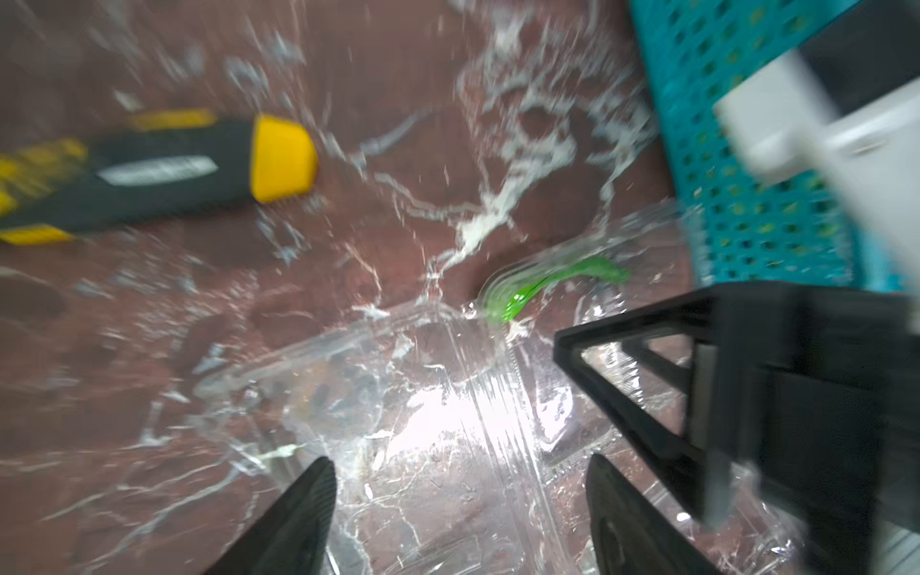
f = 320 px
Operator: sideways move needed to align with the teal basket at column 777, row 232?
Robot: Right by 180 millimeters.
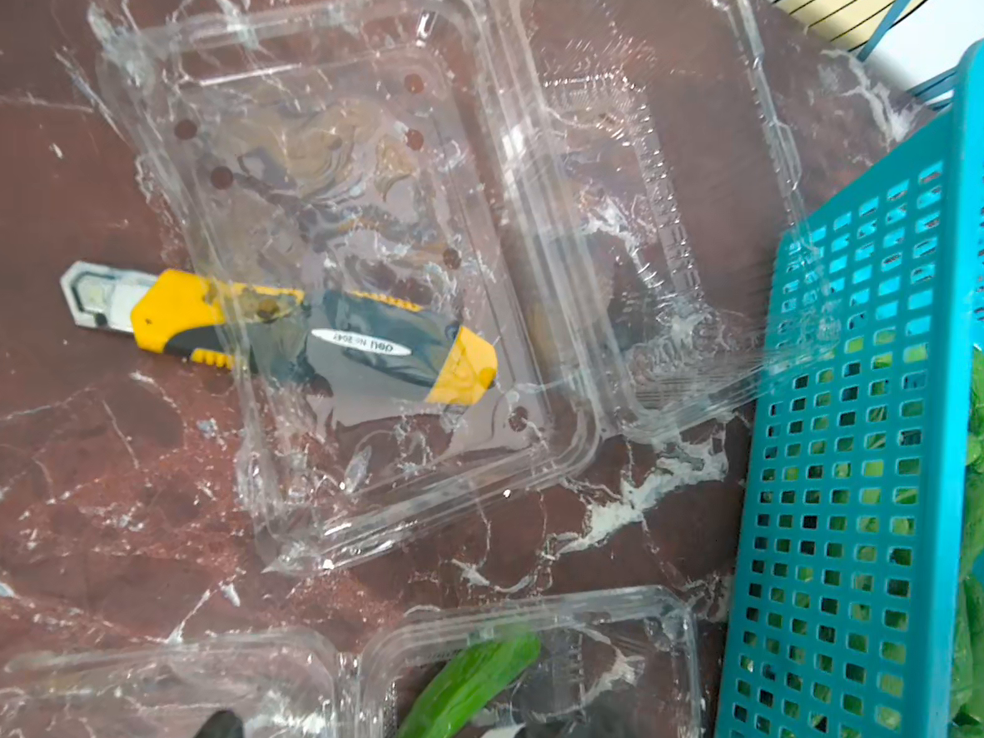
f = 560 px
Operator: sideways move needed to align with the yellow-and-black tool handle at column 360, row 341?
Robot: Left by 19 millimeters.
